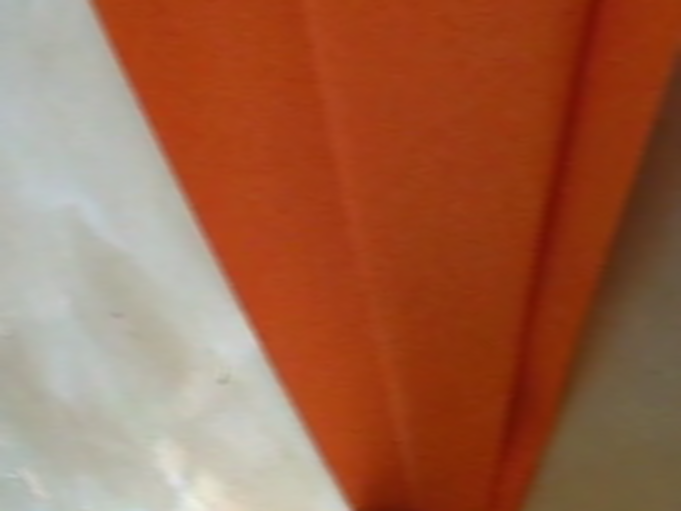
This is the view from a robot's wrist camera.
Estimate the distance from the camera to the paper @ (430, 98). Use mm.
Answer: 66 millimeters
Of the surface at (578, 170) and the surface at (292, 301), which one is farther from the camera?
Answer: the surface at (292, 301)
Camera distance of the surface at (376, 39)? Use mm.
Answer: 67 millimeters
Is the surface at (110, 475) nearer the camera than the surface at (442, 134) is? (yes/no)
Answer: no
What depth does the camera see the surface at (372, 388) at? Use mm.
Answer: 84 millimeters
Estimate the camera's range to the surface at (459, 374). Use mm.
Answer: 75 millimeters
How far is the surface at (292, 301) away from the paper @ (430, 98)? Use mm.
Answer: 28 millimeters
